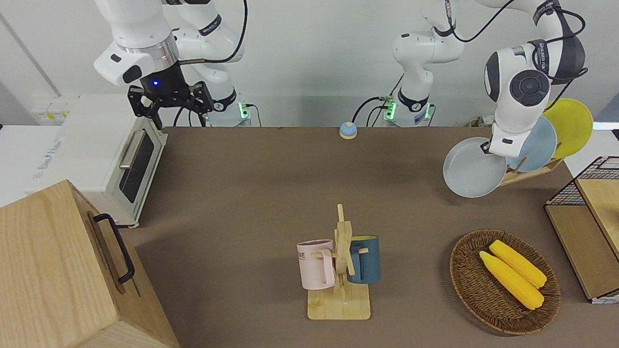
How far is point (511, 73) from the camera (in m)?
0.68
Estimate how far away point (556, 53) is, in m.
0.68
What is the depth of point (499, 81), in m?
0.71
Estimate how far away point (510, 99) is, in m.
0.67
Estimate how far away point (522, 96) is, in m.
0.66
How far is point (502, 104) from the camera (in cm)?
70.4
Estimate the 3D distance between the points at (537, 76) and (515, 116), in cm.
8.3
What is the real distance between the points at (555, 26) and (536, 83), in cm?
16.6
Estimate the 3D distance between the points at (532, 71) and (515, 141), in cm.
17.2
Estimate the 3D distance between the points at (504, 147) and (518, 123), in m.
0.08
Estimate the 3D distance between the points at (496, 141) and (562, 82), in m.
0.17
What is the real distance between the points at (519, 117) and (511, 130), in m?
0.07
